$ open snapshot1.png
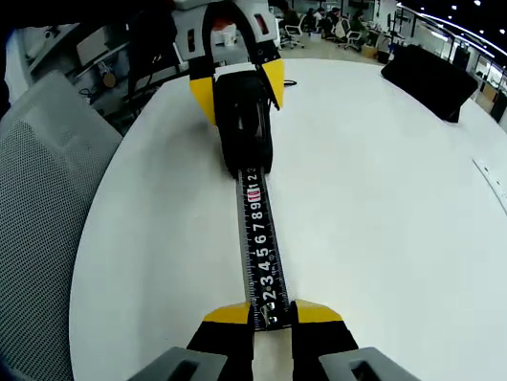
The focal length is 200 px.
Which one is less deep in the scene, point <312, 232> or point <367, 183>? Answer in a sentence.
The nearer one is point <312, 232>.
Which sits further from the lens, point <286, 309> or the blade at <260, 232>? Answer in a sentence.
That would be the blade at <260, 232>.
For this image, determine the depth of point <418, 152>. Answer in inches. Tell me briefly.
Somewhere near 7.7in.
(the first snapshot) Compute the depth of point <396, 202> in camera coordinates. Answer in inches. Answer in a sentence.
Point <396, 202> sits about 6.1in away.
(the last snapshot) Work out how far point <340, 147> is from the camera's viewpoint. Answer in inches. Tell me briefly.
8.2in from the camera.
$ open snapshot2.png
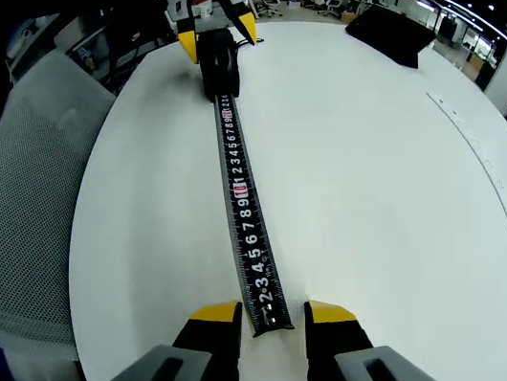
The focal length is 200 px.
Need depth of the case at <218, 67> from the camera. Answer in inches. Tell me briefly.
About 7.8in.
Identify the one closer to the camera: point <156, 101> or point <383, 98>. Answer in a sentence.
Point <383, 98> is in front.
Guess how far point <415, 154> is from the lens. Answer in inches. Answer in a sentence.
It's about 6.8in away.
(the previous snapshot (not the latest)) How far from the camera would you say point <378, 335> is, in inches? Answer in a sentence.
It's about 3.5in away.
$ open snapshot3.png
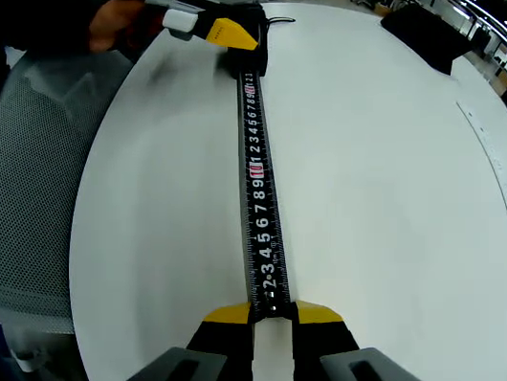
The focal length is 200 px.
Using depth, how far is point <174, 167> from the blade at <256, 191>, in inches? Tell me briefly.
Somewhere around 3.2in.
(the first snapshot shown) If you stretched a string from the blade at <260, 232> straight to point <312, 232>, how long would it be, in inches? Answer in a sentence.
They're about 1.6in apart.
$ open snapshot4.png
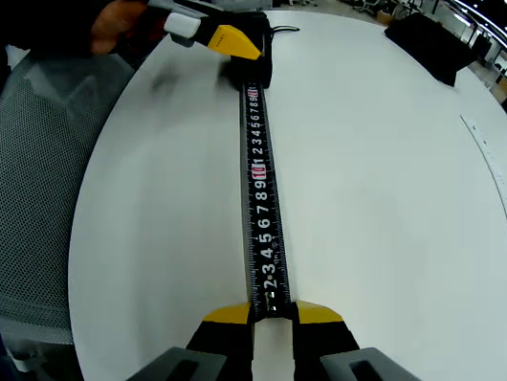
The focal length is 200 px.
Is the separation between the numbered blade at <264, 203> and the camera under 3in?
nope
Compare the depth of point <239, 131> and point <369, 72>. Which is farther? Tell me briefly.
Looks like point <369, 72>.
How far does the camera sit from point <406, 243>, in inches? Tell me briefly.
4.9in, roughly.
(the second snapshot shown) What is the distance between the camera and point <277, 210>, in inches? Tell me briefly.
Close to 6.1in.
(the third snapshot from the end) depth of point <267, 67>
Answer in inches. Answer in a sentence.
Its depth is about 10.9in.
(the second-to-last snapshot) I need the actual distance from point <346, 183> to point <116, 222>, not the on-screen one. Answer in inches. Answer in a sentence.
They're about 7.9in apart.
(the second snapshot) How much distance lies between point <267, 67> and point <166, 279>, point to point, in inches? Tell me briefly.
About 12.1in, straight-line.
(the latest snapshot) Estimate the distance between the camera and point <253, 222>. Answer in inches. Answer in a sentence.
The depth is 5.2in.
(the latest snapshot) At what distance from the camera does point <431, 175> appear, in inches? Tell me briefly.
5.8in, roughly.
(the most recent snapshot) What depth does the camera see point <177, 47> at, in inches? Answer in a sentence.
That's 12.3in.
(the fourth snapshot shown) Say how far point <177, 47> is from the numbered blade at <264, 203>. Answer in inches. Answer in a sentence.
That's roughly 15.1in.
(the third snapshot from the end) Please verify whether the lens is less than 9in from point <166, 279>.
yep
